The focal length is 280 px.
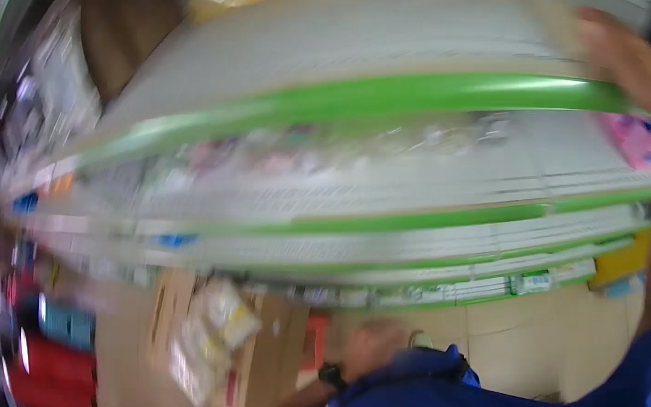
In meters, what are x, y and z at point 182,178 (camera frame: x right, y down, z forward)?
(-0.344, -0.052, 0.609)

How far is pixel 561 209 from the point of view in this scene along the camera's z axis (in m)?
0.380

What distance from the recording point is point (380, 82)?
40.8 cm

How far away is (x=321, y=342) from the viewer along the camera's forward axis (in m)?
1.428

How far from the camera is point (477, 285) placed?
4.186 feet

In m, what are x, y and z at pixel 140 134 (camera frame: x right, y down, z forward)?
(-0.420, -0.140, 0.517)

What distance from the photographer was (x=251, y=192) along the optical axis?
0.545 meters

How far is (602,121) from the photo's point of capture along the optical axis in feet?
1.190

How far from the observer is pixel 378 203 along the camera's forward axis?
1.574ft

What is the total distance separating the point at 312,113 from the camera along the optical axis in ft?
1.495

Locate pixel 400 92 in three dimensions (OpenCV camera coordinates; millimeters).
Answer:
(114, -175, 411)

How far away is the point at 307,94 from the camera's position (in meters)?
0.443
